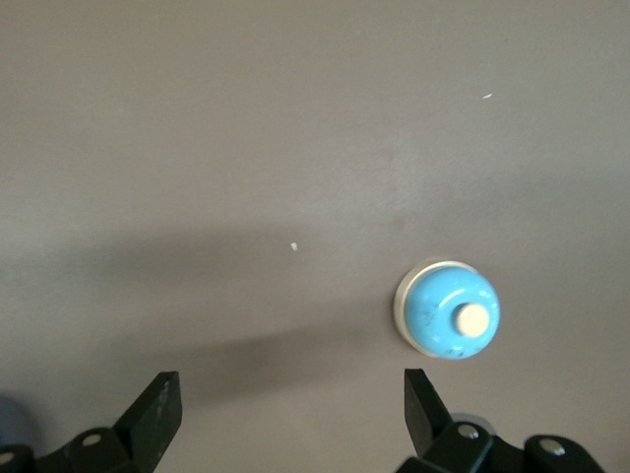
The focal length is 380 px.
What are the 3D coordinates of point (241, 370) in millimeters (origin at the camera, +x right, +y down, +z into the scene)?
(-50, 87, 252)

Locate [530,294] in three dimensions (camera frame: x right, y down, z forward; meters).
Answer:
(0.152, 0.040, 0.271)

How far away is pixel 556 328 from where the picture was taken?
27.4cm

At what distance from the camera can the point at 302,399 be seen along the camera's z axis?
25.7 cm

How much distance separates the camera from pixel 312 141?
0.825 feet

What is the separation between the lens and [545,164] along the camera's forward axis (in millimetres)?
268

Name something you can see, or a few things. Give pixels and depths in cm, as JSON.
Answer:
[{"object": "blue bell", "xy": [449, 310], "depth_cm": 22.7}]

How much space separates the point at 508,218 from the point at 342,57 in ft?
0.523

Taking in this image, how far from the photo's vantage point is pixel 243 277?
25.0cm

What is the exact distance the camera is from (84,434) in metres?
0.103

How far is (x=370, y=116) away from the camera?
0.255m

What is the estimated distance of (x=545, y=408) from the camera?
0.275m

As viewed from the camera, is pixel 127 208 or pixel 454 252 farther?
pixel 454 252

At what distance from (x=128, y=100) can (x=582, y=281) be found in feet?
1.102

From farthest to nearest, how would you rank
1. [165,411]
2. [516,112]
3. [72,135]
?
[516,112], [72,135], [165,411]

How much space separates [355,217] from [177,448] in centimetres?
19.4

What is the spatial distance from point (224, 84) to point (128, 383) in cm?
20.4

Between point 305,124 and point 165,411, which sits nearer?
point 165,411
